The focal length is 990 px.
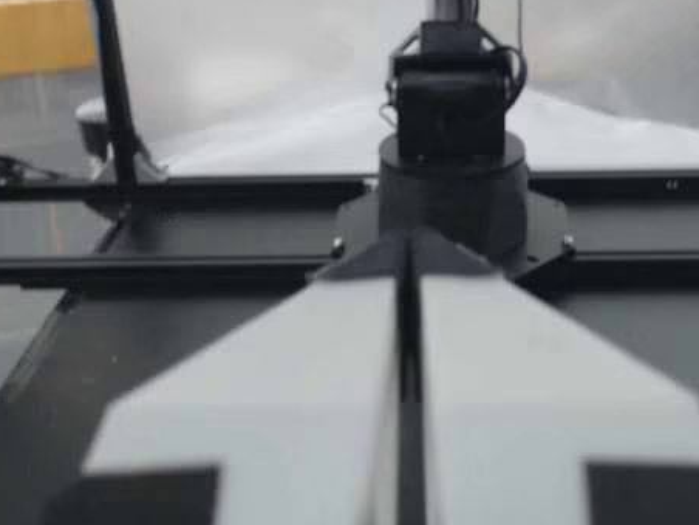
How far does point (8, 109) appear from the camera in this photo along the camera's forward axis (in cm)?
272.5

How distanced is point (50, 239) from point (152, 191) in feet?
1.128

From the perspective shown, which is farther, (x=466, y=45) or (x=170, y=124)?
(x=170, y=124)

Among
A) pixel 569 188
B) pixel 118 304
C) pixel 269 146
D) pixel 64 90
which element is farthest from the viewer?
pixel 64 90

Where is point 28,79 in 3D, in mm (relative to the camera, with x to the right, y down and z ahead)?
(-943, -538, 2952)

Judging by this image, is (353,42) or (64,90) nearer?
(353,42)

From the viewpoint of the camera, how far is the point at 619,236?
843 mm

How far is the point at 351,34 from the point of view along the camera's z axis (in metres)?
1.170

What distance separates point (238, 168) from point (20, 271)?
306 mm

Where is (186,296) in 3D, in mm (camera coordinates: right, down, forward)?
(-128, 27, 785)

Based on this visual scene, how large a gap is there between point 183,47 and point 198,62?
0.024 meters

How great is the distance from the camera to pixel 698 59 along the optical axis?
3.743 ft

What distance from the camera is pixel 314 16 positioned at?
1145 millimetres

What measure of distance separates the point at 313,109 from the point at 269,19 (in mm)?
120

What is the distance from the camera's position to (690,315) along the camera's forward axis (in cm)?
72.0

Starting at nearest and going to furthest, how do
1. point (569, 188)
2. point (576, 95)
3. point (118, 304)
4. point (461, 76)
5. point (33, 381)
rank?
point (461, 76), point (33, 381), point (118, 304), point (569, 188), point (576, 95)

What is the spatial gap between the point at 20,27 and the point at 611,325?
2.555 metres

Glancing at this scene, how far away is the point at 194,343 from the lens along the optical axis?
72.1cm

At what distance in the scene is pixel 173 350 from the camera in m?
0.711

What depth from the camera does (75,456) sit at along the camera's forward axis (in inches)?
23.99

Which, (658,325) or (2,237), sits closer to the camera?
(658,325)

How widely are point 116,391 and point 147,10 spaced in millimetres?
550

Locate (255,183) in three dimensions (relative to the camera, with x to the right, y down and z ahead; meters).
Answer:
(-0.089, -0.075, 0.946)
